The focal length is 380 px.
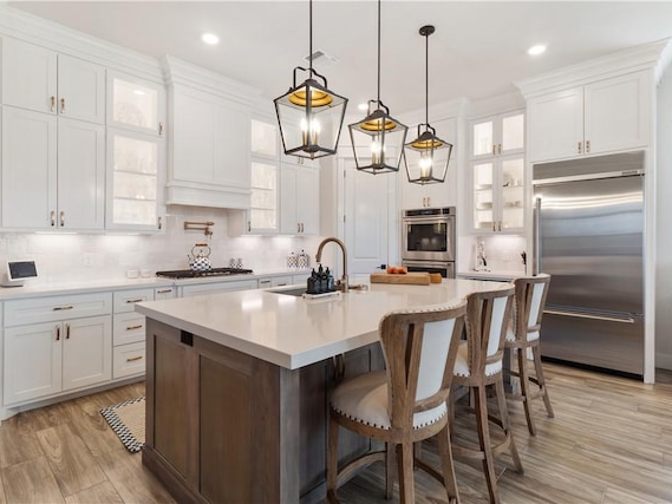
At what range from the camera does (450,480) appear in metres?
1.62

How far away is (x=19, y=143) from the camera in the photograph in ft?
9.45

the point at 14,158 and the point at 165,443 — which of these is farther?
the point at 14,158

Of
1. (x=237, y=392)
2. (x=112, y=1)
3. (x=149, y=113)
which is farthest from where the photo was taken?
(x=149, y=113)

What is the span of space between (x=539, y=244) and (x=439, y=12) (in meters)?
2.46

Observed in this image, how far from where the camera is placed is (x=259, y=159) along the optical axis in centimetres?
466

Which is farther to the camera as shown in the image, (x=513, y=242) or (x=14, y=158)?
(x=513, y=242)

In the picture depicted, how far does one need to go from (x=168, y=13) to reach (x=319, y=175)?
2780 mm

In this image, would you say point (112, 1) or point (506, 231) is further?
point (506, 231)

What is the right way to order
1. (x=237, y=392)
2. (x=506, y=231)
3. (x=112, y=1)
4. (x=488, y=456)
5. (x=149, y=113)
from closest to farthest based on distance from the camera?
1. (x=237, y=392)
2. (x=488, y=456)
3. (x=112, y=1)
4. (x=149, y=113)
5. (x=506, y=231)

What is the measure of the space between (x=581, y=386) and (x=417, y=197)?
2783mm

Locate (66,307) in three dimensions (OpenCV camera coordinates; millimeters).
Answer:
(-2103, 433, 2906)

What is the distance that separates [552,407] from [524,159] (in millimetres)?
2688

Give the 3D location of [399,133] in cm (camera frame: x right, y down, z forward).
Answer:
(87, -162, 524)

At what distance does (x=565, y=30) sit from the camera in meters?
3.22

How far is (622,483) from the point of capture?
6.77ft

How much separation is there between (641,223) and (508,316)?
245cm

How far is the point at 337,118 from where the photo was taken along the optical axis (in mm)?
5041

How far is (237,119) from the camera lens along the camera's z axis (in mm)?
4288

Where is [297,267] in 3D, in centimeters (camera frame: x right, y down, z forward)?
(-55, 22, 530)

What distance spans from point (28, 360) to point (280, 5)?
323 centimetres

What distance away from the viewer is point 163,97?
3767 mm

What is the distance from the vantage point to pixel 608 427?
2.66 meters
